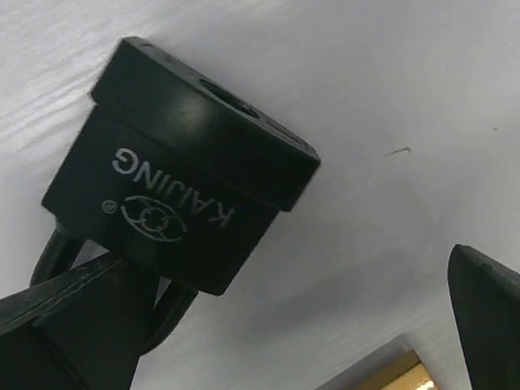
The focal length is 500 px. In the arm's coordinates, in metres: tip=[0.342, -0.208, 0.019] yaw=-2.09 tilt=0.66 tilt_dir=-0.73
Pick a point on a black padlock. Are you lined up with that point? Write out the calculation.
Black padlock: pixel (176, 175)
Spot straight below the gripper: (298, 241)
Error right in the picture ≈ -0.033 m
Error up in the picture ≈ 0.027 m
Picture right, in the arm's axes = (cos(yaw), sin(yaw)) = (cos(-2.09), sin(-2.09)) = (-0.496, -0.868)
Picture up, in the arm's axes = (-sin(yaw), cos(yaw)) = (0.868, -0.496)
Move = error right * picture right + error up * picture up = -0.033 * (-0.496, -0.868) + 0.027 * (0.868, -0.496) = (0.040, 0.015) m
Goal = tip + move = (0.342, -0.208) + (0.040, 0.015) = (0.382, -0.193) m
Distance to move = sqrt(0.040^2 + 0.015^2) = 0.043 m
Lined up (within 0.02 m)? 0.043 >= 0.02, so no
